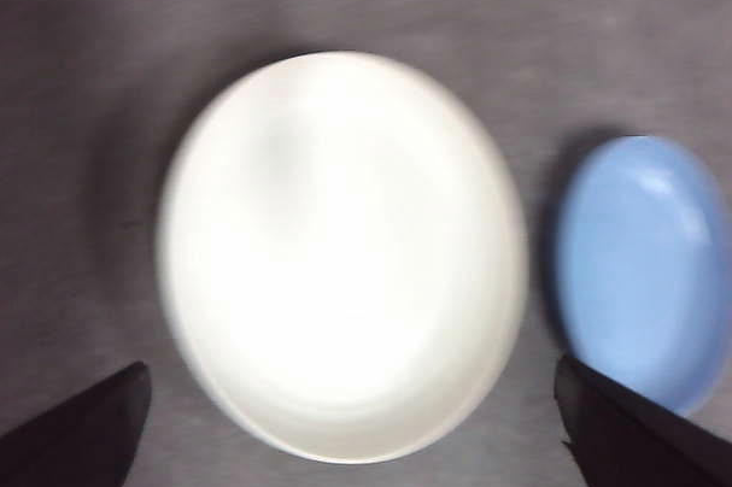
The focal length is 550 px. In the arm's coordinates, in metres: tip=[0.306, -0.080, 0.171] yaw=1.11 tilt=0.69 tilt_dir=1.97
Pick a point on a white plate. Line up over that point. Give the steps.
White plate: at (341, 236)
Where the gripper would land: (213, 350)
Error right in the image ≈ 0.071 m
Error up in the image ≈ 0.057 m
Image right, in the arm's axes = (cos(yaw), sin(yaw)) = (cos(1.11), sin(1.11)) = (0.445, 0.896)
Image up, in the arm's axes = (-sin(yaw), cos(yaw)) = (-0.896, 0.445)
Move = error right × image right + error up × image up = 0.071 × (0.445, 0.896) + 0.057 × (-0.896, 0.445) = (-0.019, 0.089) m
Goal = tip + move = (0.306, -0.080) + (-0.019, 0.089) = (0.287, 0.009) m
Distance to move = √((-0.019)² + 0.089²) = 0.091 m
Lined up already (within 0.02 m)? 0.091 ≥ 0.02, so no
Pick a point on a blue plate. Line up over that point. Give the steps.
Blue plate: at (642, 259)
Where the gripper would land: (213, 350)
Error right in the image ≈ 0.319 m
Error up in the image ≈ 0.057 m
Image right, in the arm's axes = (cos(yaw), sin(yaw)) = (cos(1.11), sin(1.11)) = (0.445, 0.896)
Image up, in the arm's axes = (-sin(yaw), cos(yaw)) = (-0.896, 0.445)
Move = error right × image right + error up × image up = 0.319 × (0.445, 0.896) + 0.057 × (-0.896, 0.445) = (0.091, 0.311) m
Goal = tip + move = (0.306, -0.080) + (0.091, 0.311) = (0.397, 0.231) m
Distance to move = √(0.091² + 0.311²) = 0.324 m
Lined up already (within 0.02 m)? 0.324 ≥ 0.02, so no
